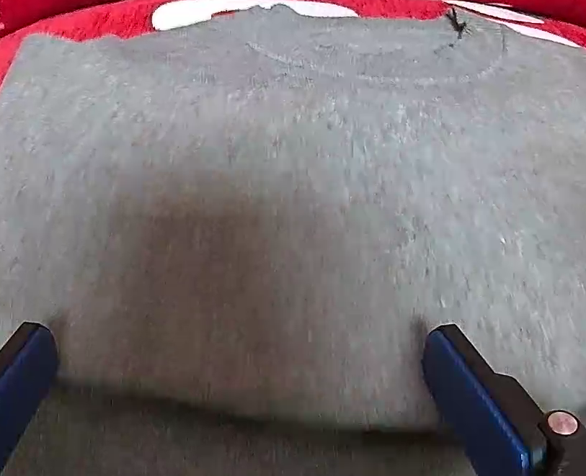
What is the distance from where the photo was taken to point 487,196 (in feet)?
0.550

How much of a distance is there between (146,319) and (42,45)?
0.161 m

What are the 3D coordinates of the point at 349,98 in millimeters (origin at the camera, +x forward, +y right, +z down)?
(200, 27, -65)

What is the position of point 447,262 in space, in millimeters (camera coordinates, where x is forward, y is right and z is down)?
(148, 54, 9)

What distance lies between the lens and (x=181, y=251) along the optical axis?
0.144 m

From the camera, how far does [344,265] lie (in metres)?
0.146

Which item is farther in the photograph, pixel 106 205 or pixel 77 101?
pixel 77 101

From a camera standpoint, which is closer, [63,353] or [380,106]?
[63,353]

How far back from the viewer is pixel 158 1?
0.897 feet

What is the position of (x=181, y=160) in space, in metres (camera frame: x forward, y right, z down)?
(0.168, -0.043, -0.030)

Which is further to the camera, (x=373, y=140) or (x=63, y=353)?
(x=373, y=140)

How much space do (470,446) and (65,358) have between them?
0.109 m

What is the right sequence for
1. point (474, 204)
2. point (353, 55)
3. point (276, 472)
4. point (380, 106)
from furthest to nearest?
1. point (353, 55)
2. point (380, 106)
3. point (474, 204)
4. point (276, 472)

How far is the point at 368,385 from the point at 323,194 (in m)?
0.072

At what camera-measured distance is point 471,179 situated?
173 mm

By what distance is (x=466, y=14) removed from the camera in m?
0.257

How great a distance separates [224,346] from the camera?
12.4 cm

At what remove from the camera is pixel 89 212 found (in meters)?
0.147

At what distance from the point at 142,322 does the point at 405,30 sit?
0.761 ft

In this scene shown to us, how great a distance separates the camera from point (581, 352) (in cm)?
12.9

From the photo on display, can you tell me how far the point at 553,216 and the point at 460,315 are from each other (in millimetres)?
69

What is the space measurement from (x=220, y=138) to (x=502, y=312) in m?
0.127

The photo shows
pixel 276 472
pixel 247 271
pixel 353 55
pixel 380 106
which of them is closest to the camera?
pixel 276 472
